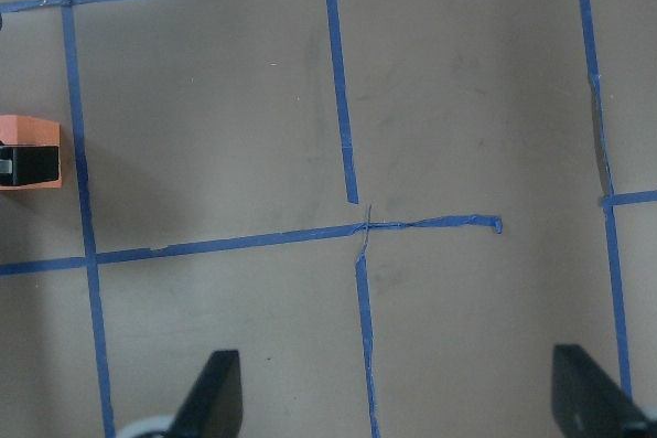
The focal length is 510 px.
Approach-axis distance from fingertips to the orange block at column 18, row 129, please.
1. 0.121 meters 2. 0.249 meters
2
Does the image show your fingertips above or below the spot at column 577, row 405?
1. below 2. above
2
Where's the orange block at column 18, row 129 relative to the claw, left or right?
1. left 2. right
1
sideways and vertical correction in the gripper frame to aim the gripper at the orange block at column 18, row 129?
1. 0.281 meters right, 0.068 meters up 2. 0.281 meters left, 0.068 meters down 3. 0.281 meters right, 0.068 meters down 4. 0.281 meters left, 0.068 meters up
4
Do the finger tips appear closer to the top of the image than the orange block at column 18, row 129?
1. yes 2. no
2
